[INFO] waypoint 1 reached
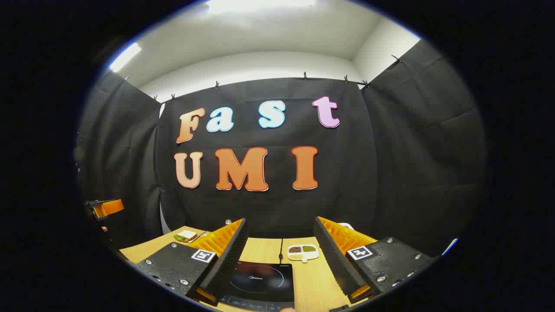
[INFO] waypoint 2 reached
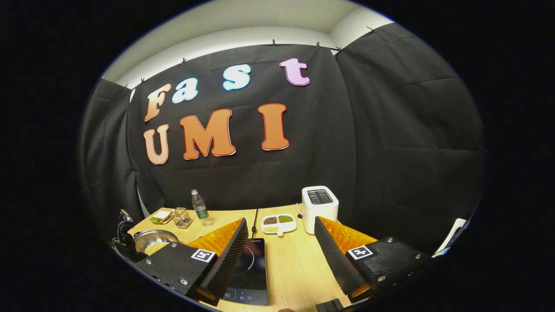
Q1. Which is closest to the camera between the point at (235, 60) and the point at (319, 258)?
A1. The point at (319, 258) is the nearer one.

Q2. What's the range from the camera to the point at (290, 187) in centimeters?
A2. 79.9 cm.

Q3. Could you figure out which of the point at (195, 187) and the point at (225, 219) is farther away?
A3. The more distant is the point at (195, 187).

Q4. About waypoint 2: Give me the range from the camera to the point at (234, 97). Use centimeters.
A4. It's roughly 70.9 cm from the lens.

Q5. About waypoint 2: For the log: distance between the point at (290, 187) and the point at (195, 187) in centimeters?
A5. About 59.5 cm apart.

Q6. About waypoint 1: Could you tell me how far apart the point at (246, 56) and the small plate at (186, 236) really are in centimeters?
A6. Approximately 193.4 cm.

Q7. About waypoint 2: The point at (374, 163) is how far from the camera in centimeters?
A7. 65.8 cm or so.

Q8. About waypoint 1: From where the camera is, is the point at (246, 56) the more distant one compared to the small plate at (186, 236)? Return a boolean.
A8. true

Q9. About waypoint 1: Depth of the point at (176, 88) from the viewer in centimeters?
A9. I'd say 111.6 cm.

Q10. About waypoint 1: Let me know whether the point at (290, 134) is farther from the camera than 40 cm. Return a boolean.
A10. true

